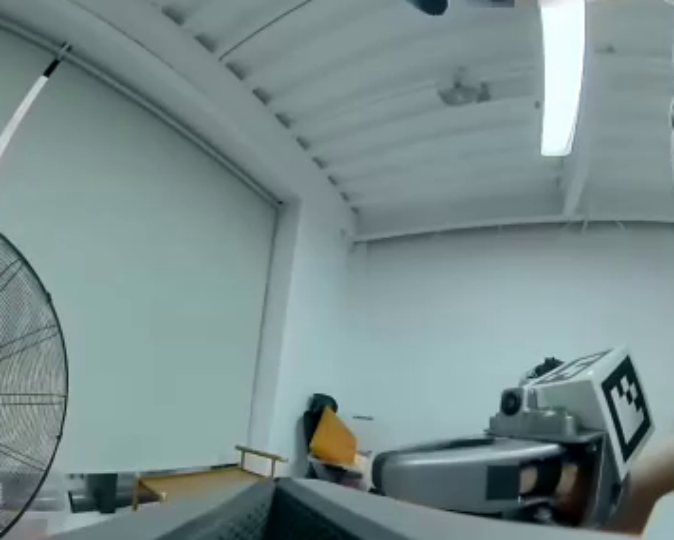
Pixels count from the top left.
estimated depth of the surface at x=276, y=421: 1.57 m
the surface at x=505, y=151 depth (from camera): 1.87 m
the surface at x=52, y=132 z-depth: 0.85 m
